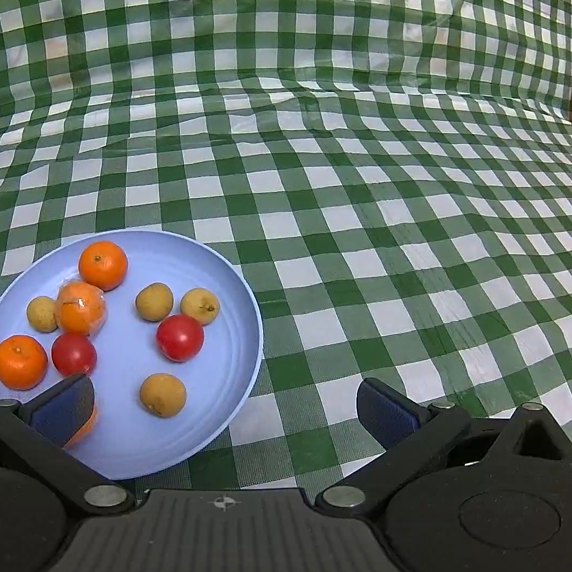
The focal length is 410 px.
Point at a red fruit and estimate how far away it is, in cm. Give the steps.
Position in the image: (179, 332)
Edge pixels: (163, 320), (196, 353)
Apparent size = √((196 − 163)² + (353 − 320)²) = 47 px
True size ≈ 3.1 cm
Depth = focal length × true size ÷ apparent size = 410 × 3.1 ÷ 47 = 27.0 cm
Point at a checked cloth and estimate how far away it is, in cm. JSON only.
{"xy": [342, 104], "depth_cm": 49.5}
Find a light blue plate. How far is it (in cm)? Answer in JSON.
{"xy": [128, 442], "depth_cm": 23.2}
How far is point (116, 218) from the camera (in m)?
0.366
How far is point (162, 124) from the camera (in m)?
0.476
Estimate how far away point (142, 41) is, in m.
0.500
